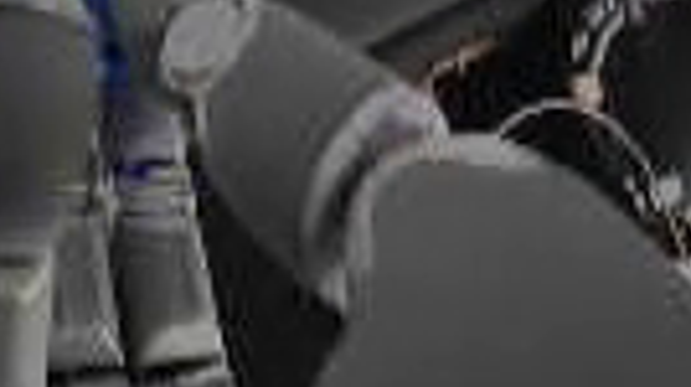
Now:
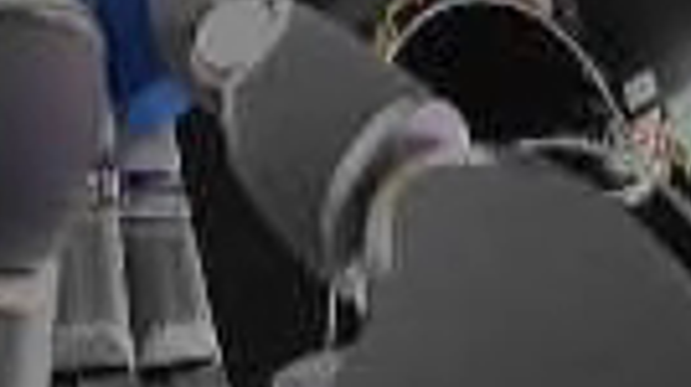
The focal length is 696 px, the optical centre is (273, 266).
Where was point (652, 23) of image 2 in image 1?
[684, 129]
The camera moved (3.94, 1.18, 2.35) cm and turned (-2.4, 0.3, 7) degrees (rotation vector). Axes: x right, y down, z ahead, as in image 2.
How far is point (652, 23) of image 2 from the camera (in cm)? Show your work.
Match in image 1: (684, 129)
Lens distortion: too large to triangulate
Depth by eye: about 111.3 cm
